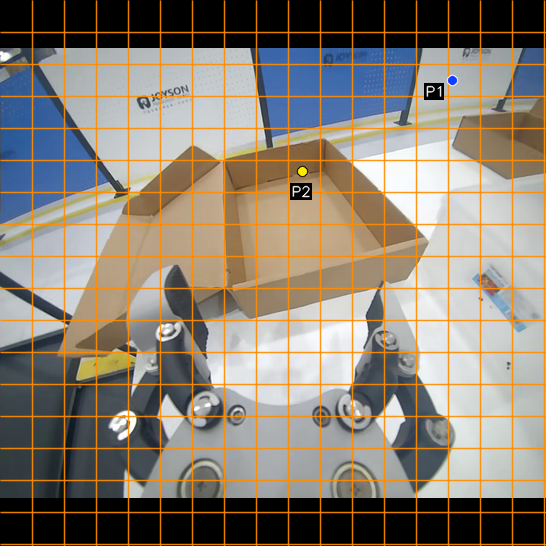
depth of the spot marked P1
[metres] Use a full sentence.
The camera is separated from the spot marked P1 by 1.745 m.

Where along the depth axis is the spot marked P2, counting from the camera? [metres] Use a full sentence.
The camera is separated from the spot marked P2 by 0.433 m.

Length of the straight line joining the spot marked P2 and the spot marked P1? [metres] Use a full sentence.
Measured point to point, the spot marked P2 and the spot marked P1 are 2.770 m apart.

